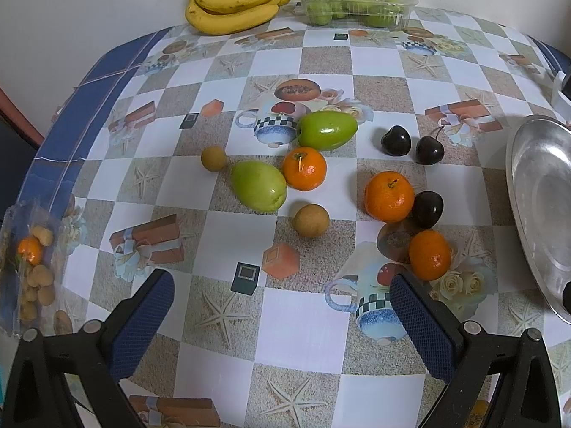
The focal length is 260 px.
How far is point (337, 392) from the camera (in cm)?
14.7
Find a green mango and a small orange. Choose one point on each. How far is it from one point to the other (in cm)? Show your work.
Green mango: at (323, 131), depth ≈ 21.4 cm
Small orange: at (304, 167), depth ≈ 20.2 cm
Difference in the image plane ≈ 3.7 cm
Depth difference = 21.4 - 20.2 = 1.2 cm
Distance = √(difference in the image plane² + depth difference²) = √(3.7² + 1.2²) = 3.9 cm
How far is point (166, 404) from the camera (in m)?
0.151
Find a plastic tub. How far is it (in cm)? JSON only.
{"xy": [391, 11], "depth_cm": 29.1}
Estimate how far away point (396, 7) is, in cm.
28.3
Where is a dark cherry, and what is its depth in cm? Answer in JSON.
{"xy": [396, 143], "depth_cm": 20.9}
